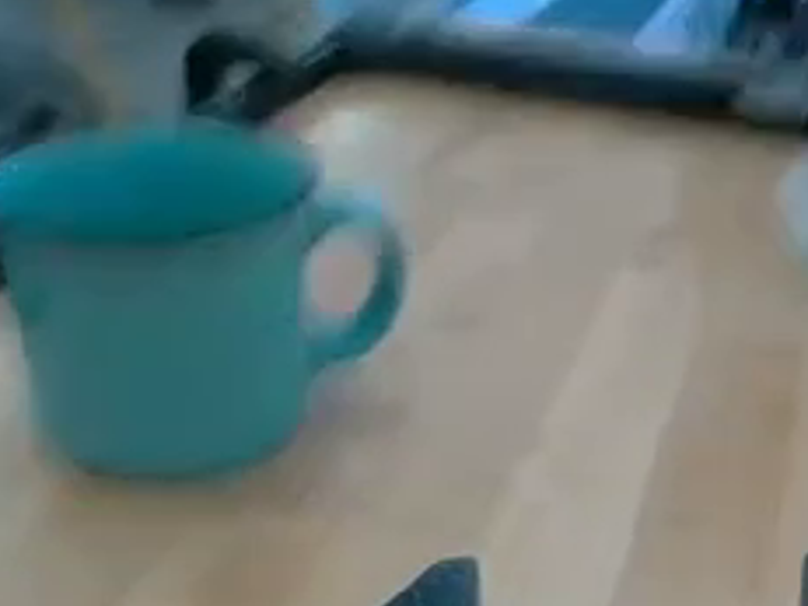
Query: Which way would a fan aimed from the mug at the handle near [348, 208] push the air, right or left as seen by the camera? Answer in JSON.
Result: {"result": "right"}
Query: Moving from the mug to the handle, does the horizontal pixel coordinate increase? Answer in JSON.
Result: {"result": "yes"}
